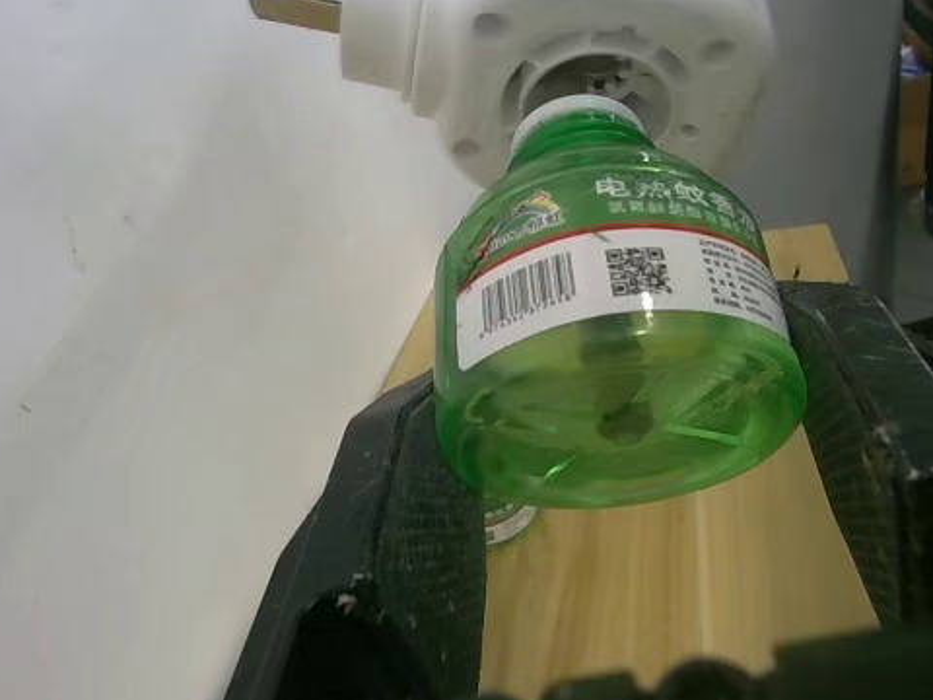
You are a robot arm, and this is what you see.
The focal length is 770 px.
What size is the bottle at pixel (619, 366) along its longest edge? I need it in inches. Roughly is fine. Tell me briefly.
Roughly 2 in at its longest.
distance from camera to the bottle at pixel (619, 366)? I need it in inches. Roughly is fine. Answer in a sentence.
The camera is 3 in from the bottle at pixel (619, 366).
